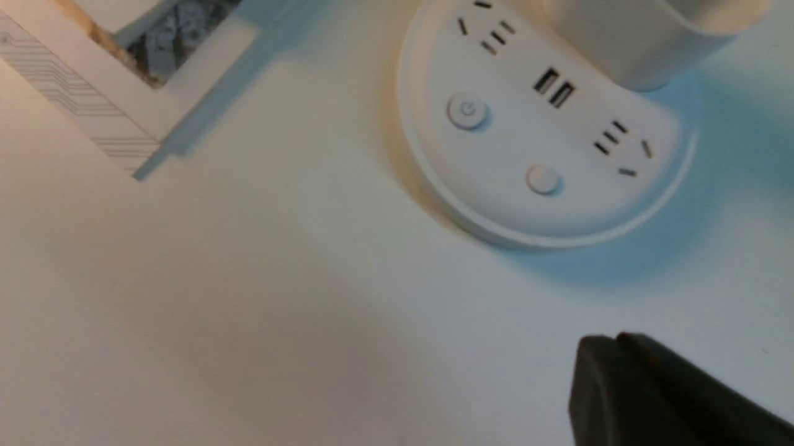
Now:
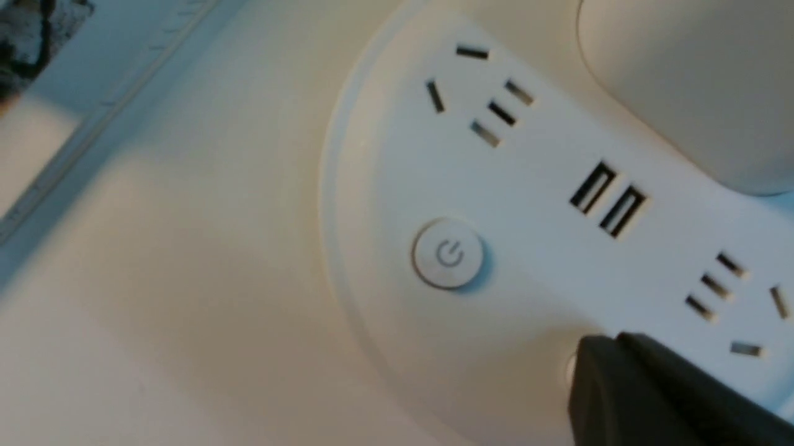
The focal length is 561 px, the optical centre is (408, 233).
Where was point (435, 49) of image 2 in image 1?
[462, 2]
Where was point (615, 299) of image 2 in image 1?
[555, 141]
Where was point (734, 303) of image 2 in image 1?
[621, 147]
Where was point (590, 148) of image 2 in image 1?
[544, 60]
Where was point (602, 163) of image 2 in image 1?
[551, 69]
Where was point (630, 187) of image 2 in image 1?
[566, 82]
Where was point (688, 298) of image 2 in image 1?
[595, 143]
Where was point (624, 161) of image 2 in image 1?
[563, 68]
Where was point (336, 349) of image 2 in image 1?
[395, 178]
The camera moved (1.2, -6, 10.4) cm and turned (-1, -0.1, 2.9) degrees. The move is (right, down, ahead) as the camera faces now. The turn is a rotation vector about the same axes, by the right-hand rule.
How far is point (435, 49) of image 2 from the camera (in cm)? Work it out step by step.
In image 1: (462, 2)
Lens distortion: small
Corrected for the turn = (462, 2) rotated by (1, 0.1, -2.9) degrees = (451, -12)
Parallax in y = -12 − 49 = -61 px
Pixels from centre = -12 − 233 = -245 px
Depth = (focal length × move down − pixels from centre × move ahead) / parallax = (561 × (-6) − (-245) × 10.4) / (-61) = (-3366 − (-2548)) / (-61) = -818 / (-61) = 13.4 cm
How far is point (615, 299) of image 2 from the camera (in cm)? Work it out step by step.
In image 1: (555, 141)
Lens distortion: small
Corrected for the turn = (555, 141) rotated by (1, 0.1, -2.9) degrees = (551, 123)
Parallax in y = 123 − 299 = -176 px
Pixels from centre = 123 − 233 = -110 px
Depth = (focal length × move down − pixels from centre × move ahead) / parallax = (561 × (-6) − (-110) × 10.4) / (-176) = (-3366 − (-1144)) / (-176) = -2222 / (-176) = 12.6 cm
